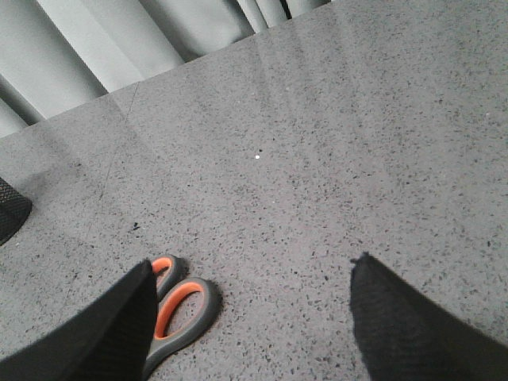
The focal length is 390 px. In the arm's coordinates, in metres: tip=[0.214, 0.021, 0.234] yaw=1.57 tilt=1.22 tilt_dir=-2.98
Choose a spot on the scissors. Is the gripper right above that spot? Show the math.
Scissors: at (171, 291)
Going straight down, the gripper lands: below the picture
Offset right in the picture ≈ -0.111 m
Offset up in the picture ≈ 0.085 m
Picture right, in the arm's axes = (cos(yaw), sin(yaw)) = (cos(1.57), sin(1.57)) = (0.001, 1.000)
Picture up, in the arm's axes = (-sin(yaw), cos(yaw)) = (-1.000, 0.001)
Move = offset right × picture right + offset up × picture up = -0.111 × (0.001, 1.000) + 0.085 × (-1.000, 0.001) = (-0.085, -0.111) m
Goal = tip + move = (0.214, 0.021) + (-0.085, -0.111) = (0.129, -0.090) m
Length of the move = √((-0.085)² + (-0.111)²) = 0.140 m
Lined up (within 0.02 m)? 0.140 ≥ 0.02, so no
